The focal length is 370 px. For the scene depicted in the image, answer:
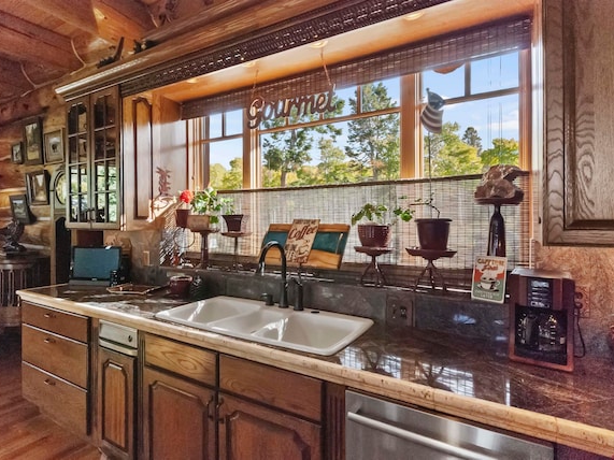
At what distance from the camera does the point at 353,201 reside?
2052 millimetres

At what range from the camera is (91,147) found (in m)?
2.65

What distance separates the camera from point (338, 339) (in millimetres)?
1717

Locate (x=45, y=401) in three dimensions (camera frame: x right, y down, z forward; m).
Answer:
(-1.62, 1.06, 2.25)

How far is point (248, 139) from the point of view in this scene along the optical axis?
2532 millimetres

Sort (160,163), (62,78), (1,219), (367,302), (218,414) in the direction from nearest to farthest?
(218,414) → (367,302) → (160,163) → (62,78) → (1,219)

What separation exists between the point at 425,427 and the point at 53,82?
4.31m

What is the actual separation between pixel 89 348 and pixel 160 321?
66 cm

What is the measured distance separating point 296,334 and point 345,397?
2.16 feet

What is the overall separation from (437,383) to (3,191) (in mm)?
5078

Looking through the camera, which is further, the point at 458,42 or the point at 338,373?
the point at 458,42

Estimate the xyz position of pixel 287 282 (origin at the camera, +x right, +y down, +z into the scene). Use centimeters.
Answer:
(-10, 27, 194)

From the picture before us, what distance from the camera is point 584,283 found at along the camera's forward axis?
1391mm

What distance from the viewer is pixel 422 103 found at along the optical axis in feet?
6.30

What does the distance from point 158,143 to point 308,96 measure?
119cm

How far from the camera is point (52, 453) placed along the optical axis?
210 cm

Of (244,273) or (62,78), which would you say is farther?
(62,78)

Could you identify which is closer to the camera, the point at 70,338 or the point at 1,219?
the point at 70,338

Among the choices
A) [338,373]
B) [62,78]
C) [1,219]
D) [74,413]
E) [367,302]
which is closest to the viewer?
[338,373]

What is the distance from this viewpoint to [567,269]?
56.0 inches

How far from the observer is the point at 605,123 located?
3.52 feet

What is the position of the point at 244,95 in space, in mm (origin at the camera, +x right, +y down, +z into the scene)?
(-399, -859, 2366)

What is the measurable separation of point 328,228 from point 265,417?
3.35ft
